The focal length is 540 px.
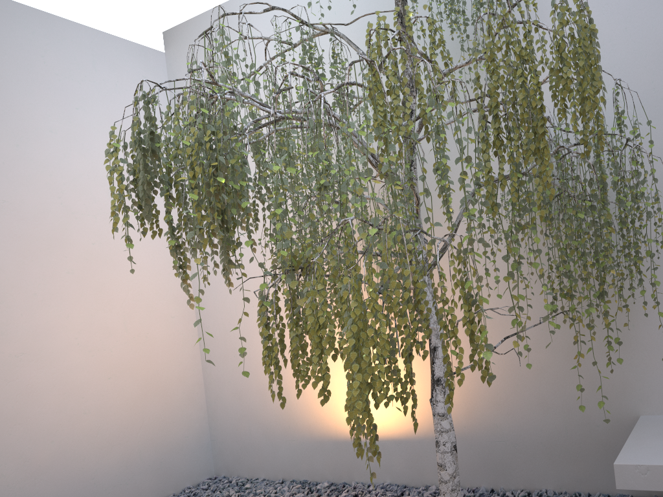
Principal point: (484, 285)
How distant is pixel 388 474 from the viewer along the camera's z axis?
345 cm

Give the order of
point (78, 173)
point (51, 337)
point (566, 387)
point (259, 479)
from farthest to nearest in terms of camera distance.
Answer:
point (259, 479) > point (78, 173) > point (51, 337) > point (566, 387)

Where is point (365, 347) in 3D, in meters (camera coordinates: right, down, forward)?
(-0.31, 0.17, 1.45)

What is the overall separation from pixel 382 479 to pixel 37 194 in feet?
8.95

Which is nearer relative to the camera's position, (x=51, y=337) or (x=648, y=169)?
(x=648, y=169)

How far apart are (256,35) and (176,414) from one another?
8.88 feet

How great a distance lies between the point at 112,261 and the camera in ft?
11.8

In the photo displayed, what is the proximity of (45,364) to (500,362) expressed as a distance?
2674 millimetres

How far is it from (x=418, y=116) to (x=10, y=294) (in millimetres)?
2672

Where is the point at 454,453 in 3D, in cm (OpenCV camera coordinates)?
(-13, 81, 261)

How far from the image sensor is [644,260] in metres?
2.72

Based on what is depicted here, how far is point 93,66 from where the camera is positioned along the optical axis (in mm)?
3622

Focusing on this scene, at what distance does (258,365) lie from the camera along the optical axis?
387 centimetres

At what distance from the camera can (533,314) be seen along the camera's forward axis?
2.99 m

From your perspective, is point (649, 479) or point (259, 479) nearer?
point (649, 479)

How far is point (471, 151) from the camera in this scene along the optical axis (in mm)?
3090

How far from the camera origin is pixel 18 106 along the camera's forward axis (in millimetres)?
3211

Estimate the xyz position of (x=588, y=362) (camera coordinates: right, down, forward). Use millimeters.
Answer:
(557, 408, 2871)

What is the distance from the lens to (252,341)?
12.7ft

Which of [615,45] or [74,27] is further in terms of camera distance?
[74,27]

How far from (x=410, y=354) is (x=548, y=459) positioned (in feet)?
5.13

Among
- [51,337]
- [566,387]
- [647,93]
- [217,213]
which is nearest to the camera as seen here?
[217,213]

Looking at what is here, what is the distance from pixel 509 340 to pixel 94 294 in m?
2.69
